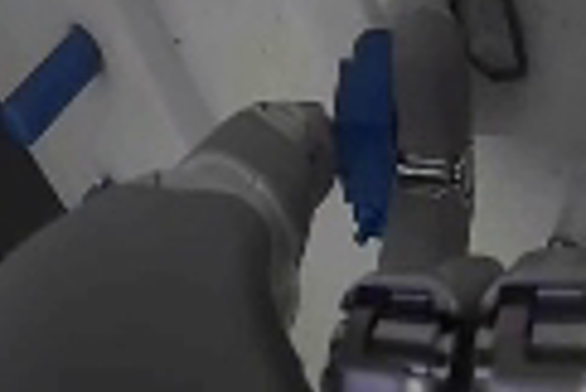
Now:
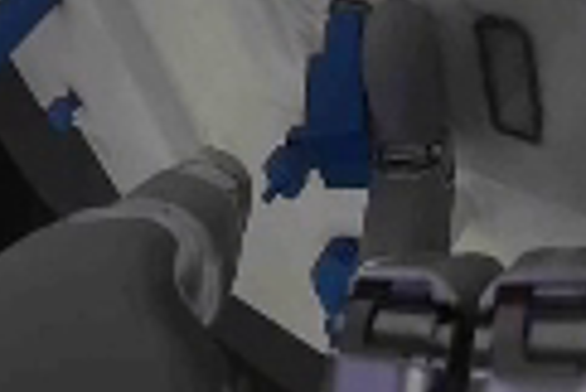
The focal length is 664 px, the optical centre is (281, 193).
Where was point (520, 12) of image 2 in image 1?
out of view
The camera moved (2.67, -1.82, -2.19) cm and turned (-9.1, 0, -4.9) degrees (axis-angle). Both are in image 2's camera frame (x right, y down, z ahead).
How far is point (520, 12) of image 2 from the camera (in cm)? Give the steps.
Same point in image 1: out of view, so can't triangulate
Depth by eye ≈ 10.8 cm
